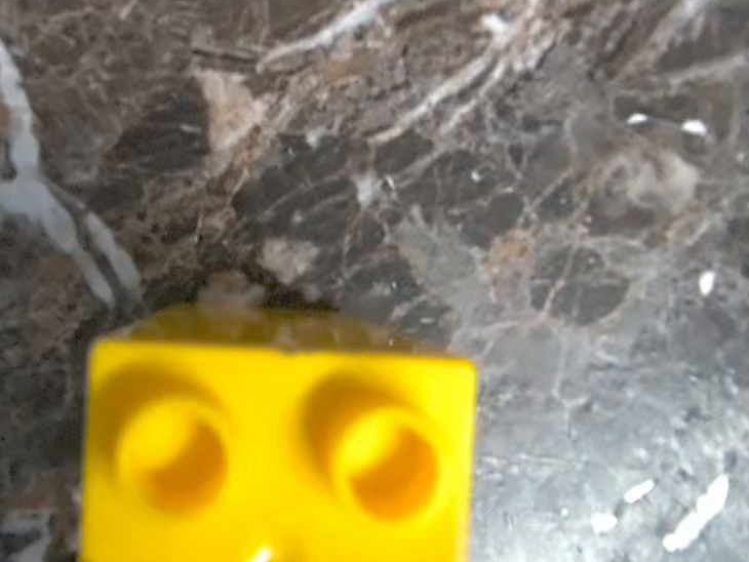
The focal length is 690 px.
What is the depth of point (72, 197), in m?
0.129
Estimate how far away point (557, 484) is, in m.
0.137
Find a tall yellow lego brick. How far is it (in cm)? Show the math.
Location: (277, 443)
Edges: (82, 531), (465, 551)
Span in pixels = sqrt((465 - 82)^2 + (551 - 531)^2) = 384 px
Physical span: about 3.1 cm
Distance from the camera = focal length * physical span / span in pixels = 690 * 3.1 / 384 = 5.6 cm
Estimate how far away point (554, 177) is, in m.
0.137
